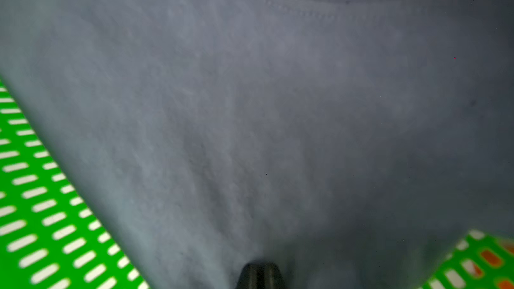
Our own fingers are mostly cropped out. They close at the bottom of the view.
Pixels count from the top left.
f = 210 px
Input: Looking at the image, is the green basket at x=45, y=283 situated on the gripper's left or right?
Output: left
